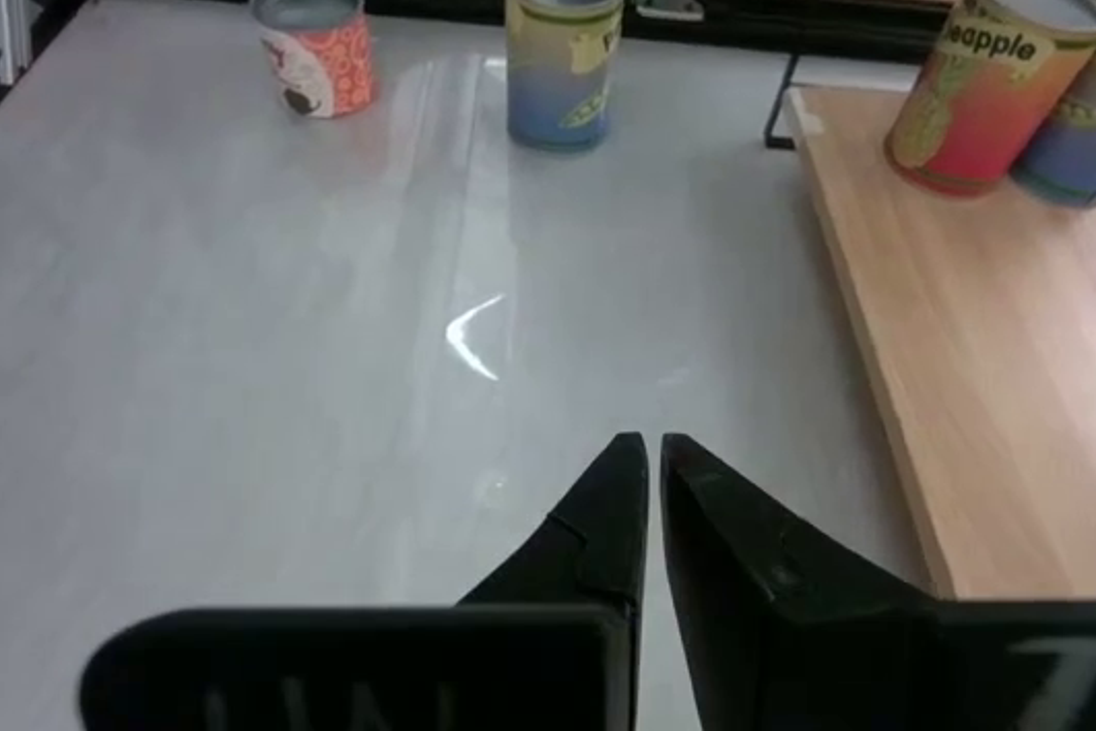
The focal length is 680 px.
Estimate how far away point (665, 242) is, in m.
0.396
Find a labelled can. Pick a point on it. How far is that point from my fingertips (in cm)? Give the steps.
Where the fingertips would meet: at (671, 478), depth ≈ 10.9 cm
Labelled can: at (1022, 38), depth ≈ 30.3 cm
Forward = object depth − fingertip depth = 30.3 − 10.9 = 19.4 cm
Right of the fingertips ≈ 17.8 cm
Down from the fingertips ≈ -16.6 cm
Straight-line distance = √(forward² + right² + down²) = √(19.4² + 17.8² + (-16.6)²) = 31.1 cm
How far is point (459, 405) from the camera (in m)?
0.321
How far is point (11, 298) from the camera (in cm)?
33.1
